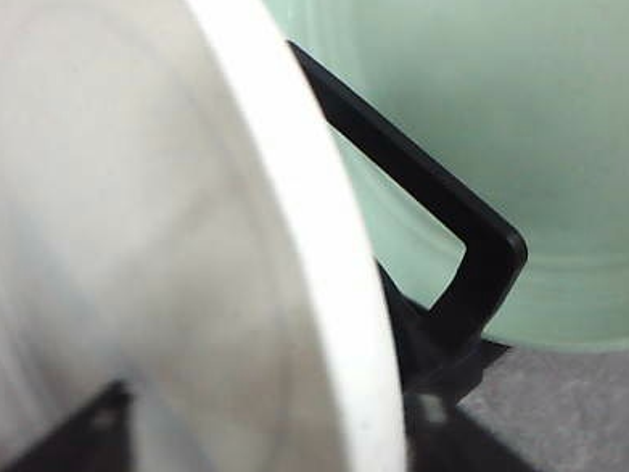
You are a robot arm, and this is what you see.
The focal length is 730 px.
The estimated depth of point x=129, y=302 from the camera is 0.140 m.
Point x=277, y=385 is at a depth of 0.115 m.
Looking through the camera, point x=534, y=84 is about 0.228 m away.
The distance from the camera to point x=61, y=211 is 0.152 m.
Relative to the camera, point x=47, y=37 sits at a depth of 0.133 m.
Along the camera's viewing axis, point x=480, y=437 is 0.108 m out.
